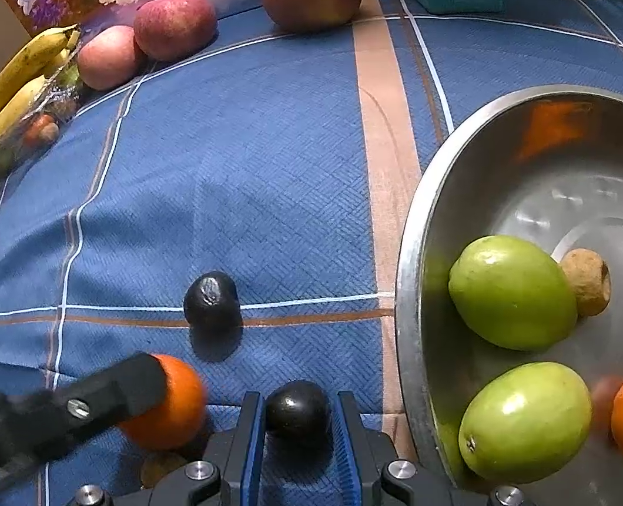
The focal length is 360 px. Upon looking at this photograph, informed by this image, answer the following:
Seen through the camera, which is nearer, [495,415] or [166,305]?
[495,415]

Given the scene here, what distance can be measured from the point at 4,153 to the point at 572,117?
50.1 cm

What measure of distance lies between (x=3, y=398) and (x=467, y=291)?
0.138 metres

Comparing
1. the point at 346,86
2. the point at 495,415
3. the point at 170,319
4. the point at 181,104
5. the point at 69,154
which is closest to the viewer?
the point at 495,415

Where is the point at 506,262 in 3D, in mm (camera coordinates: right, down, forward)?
(64, 1, 107)

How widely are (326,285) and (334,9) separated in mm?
209

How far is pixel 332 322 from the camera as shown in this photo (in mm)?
144

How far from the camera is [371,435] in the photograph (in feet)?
0.299

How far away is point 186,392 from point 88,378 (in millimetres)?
39

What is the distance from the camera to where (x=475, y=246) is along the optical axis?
116 mm

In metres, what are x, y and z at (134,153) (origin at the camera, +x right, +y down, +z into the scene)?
(-0.128, -0.078, 0.237)

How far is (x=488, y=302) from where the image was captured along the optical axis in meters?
0.107

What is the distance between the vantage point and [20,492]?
141 mm

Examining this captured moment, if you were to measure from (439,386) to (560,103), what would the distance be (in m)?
0.148

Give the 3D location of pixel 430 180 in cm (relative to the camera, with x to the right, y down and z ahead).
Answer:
(4.4, -2.8, 12.9)

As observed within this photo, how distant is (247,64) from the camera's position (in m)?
0.244

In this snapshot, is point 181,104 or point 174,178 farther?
point 181,104

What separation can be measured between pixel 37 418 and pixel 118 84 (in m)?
0.342

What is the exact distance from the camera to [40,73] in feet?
0.878

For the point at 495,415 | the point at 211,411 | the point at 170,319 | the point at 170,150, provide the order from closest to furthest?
1. the point at 495,415
2. the point at 211,411
3. the point at 170,319
4. the point at 170,150

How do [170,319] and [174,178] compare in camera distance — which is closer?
[170,319]

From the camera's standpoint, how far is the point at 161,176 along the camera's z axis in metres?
0.207

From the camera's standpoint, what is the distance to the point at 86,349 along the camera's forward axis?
17.4 cm
